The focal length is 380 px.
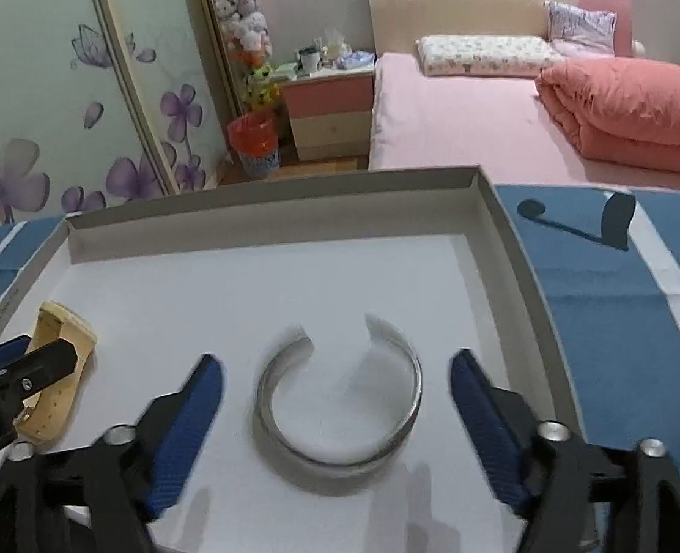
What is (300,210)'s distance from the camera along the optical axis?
237mm

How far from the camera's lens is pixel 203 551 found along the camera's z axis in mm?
109

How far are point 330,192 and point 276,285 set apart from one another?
0.069 m

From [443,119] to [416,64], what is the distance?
2.203 ft

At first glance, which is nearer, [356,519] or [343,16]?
[356,519]

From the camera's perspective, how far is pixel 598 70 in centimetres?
74.3

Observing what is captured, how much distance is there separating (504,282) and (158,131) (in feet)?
5.251

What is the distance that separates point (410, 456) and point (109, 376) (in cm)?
16.3

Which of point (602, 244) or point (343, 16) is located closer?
point (602, 244)

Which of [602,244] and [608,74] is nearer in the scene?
[602,244]

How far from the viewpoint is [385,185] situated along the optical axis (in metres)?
0.228

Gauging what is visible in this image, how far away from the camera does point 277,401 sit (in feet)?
0.520

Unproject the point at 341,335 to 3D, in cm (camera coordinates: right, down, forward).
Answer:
(0.1, 2.8, 17.9)

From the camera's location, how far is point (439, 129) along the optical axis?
1.006 meters

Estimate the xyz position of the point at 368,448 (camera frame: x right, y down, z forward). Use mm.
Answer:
(11, 67, 137)

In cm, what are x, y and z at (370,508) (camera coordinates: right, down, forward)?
(1.1, 8.4, 11.8)

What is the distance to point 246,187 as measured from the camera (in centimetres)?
23.6

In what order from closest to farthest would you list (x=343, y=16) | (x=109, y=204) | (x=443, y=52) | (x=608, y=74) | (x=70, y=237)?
(x=70, y=237) < (x=608, y=74) < (x=109, y=204) < (x=443, y=52) < (x=343, y=16)

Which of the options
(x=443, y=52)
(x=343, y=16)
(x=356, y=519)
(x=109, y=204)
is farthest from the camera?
(x=343, y=16)

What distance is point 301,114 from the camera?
5.649ft

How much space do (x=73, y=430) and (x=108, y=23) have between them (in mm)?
1485

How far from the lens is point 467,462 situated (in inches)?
4.92

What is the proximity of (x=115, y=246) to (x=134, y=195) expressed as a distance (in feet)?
4.064
